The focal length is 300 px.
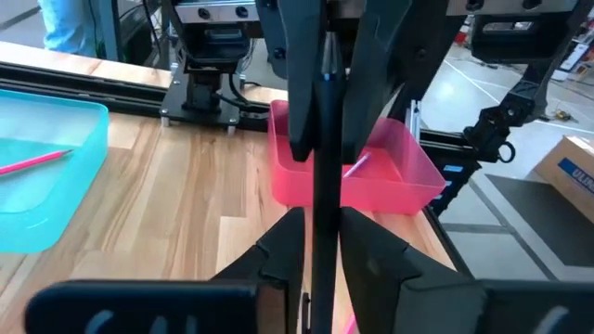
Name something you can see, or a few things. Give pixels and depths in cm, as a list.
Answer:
- slim dark pen [323,159]: 9.9 cm

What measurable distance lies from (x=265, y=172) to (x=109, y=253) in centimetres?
23.0

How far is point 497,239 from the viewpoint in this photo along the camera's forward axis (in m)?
1.710

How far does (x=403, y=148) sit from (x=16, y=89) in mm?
638

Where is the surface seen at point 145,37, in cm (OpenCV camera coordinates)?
(-104.9, -90.3, 203.3)

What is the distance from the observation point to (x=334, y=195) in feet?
0.334

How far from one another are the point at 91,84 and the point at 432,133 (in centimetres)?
66.8

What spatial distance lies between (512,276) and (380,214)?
1.509m

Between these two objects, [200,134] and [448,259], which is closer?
[448,259]

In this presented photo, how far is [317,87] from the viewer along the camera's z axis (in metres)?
0.095

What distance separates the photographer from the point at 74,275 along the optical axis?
0.282 meters

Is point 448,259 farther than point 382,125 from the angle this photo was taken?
No

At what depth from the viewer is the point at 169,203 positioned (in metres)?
0.374

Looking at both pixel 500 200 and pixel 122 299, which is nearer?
pixel 122 299

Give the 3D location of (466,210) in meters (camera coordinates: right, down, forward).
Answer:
(1.043, 0.251, 1.863)

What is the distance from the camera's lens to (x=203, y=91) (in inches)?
19.32

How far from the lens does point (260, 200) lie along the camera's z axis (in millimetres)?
417

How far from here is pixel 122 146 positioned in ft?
1.416
